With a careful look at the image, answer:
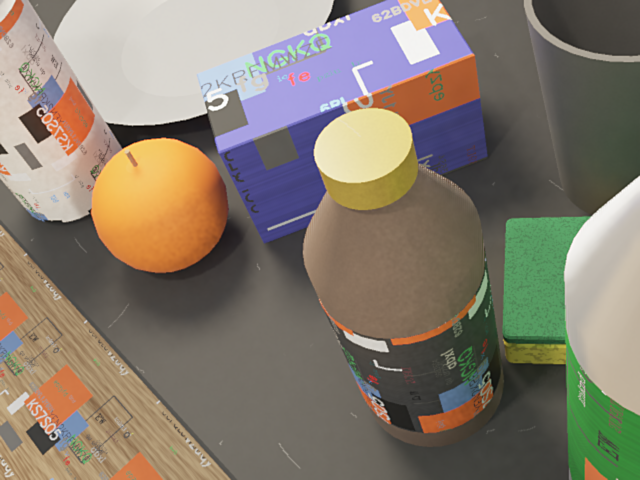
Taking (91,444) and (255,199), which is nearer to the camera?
(255,199)

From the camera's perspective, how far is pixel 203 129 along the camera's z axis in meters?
0.510

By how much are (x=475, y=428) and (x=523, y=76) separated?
21.5 centimetres

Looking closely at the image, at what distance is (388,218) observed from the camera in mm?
258

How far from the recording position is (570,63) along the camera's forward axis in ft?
1.053

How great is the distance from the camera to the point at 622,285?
20.1 centimetres

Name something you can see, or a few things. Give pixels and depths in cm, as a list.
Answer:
- box (333,81): 39.7 cm

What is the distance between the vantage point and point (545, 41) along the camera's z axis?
1.064 ft

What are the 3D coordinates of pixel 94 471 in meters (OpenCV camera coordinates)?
(-0.339, 0.348, 1.253)

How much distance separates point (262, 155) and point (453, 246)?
15.1cm

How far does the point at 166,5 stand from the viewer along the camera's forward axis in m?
0.590

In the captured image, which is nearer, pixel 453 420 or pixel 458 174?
pixel 453 420

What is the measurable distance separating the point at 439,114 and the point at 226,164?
0.350 ft

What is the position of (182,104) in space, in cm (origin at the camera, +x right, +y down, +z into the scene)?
(-8.5, -8.3, 51.3)

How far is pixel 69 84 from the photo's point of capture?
441 mm

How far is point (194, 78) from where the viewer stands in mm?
535

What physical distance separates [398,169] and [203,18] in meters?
0.366
